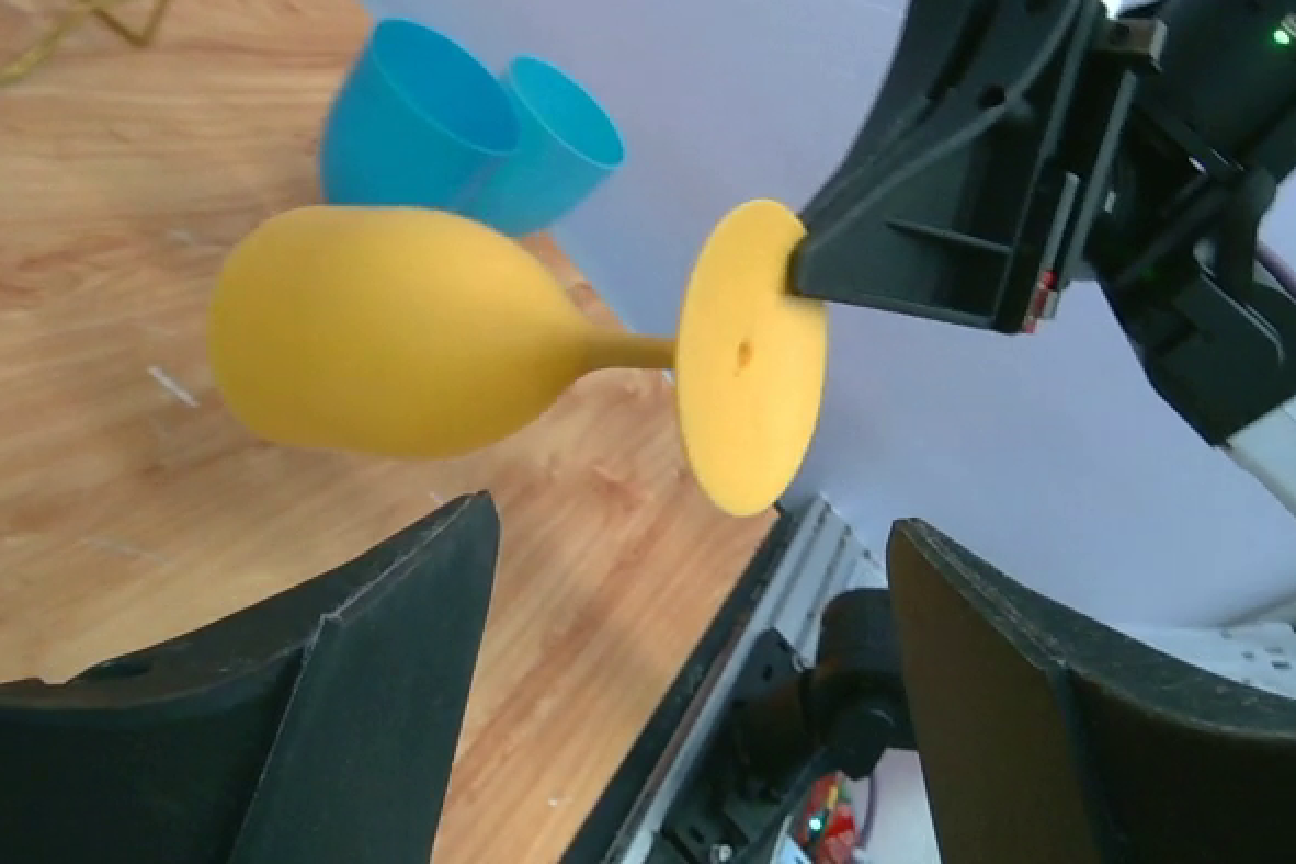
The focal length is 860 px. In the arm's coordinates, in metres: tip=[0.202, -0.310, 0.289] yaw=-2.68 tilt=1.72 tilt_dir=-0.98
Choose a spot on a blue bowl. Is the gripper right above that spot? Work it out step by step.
Blue bowl: at (389, 158)
Going straight down, the gripper lands: below the picture
Gap right in the picture ~ -0.077 m
Gap up in the picture ~ 0.280 m
Picture right, in the arm's axes = (cos(yaw), sin(yaw)) = (cos(-2.68), sin(-2.68)) = (-0.895, -0.445)
Picture up, in the arm's axes = (-sin(yaw), cos(yaw)) = (0.445, -0.895)
Move = gap right * picture right + gap up * picture up = -0.077 * (-0.895, -0.445) + 0.280 * (0.445, -0.895) = (0.194, -0.216) m
New position = tip + move = (0.202, -0.310) + (0.194, -0.216) = (0.396, -0.526) m
Length of the move = sqrt(0.194**2 + (-0.216)**2) = 0.290 m
Lined up (within 0.02 m)? 0.290 >= 0.02, so no
